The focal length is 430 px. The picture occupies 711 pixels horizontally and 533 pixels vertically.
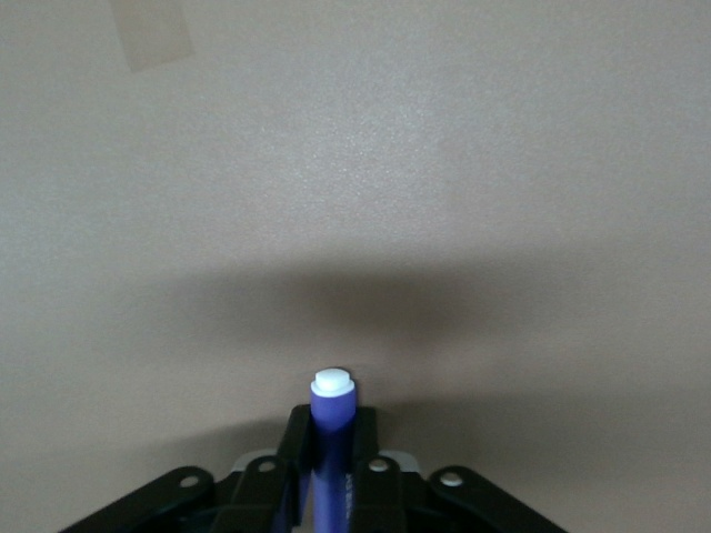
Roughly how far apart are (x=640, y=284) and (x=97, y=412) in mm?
198

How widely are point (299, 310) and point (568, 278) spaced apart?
92 mm

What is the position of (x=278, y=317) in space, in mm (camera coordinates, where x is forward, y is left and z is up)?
(151, 28, -16)

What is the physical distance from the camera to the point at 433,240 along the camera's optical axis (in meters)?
0.146

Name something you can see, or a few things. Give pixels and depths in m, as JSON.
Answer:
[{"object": "dark purple-blue pen", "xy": [334, 408], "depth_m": 0.144}]

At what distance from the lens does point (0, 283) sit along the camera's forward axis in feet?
0.504

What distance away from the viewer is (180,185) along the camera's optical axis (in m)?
0.147

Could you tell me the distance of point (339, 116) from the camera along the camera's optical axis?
0.469 ft

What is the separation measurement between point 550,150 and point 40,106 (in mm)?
173

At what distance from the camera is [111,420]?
157 millimetres

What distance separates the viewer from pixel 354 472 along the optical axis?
0.123 metres

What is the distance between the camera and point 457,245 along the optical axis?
0.146 meters

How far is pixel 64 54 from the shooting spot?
144mm

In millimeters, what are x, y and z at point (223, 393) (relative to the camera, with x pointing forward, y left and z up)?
(154, 49, -44)
